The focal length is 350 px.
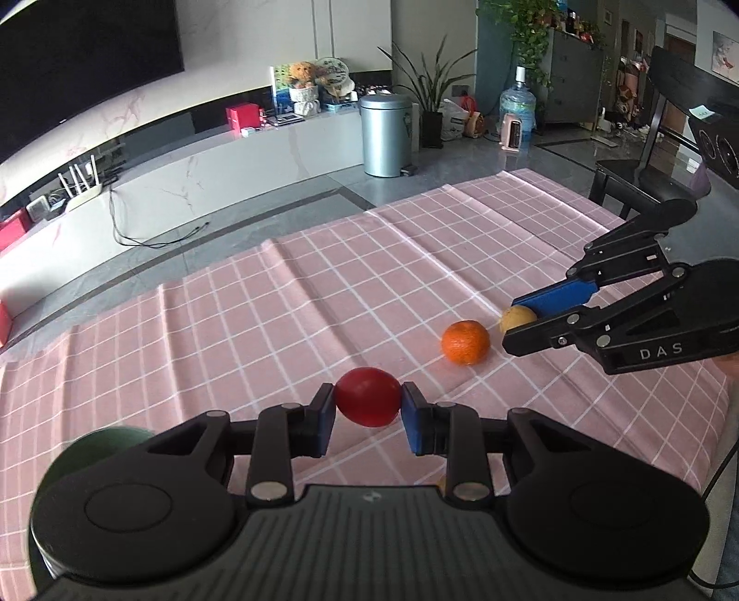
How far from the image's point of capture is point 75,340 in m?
0.362

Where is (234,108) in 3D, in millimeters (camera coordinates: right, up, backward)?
(-670, 980, -1390)

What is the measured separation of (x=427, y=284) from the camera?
41.6 centimetres

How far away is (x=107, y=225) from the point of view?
1160 millimetres

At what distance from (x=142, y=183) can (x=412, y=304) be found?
139.3 centimetres

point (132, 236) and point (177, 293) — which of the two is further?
point (132, 236)

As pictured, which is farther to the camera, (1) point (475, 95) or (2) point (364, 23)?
(1) point (475, 95)

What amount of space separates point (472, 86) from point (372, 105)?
124.1 cm

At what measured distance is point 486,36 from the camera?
1840 millimetres

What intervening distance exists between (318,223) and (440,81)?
132.1cm

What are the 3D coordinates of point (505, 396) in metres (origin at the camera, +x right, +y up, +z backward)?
(0.124, -0.082, -0.299)

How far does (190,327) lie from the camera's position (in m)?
0.376

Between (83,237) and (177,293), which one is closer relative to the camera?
(177,293)

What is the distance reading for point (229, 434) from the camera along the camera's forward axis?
0.294 feet

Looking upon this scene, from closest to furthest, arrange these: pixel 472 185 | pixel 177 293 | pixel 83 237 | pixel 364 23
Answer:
1. pixel 177 293
2. pixel 472 185
3. pixel 83 237
4. pixel 364 23

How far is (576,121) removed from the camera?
2.543 metres

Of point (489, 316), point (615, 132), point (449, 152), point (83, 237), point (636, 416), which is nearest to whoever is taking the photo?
point (636, 416)

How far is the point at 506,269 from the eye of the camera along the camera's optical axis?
43.4 centimetres

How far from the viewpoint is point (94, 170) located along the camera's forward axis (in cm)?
110.4

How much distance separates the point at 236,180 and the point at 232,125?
34.5cm

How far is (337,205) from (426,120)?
3.081 ft

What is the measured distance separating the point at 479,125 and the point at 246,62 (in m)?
1.584

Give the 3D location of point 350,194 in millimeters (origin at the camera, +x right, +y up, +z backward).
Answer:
(-94, 514, -1494)
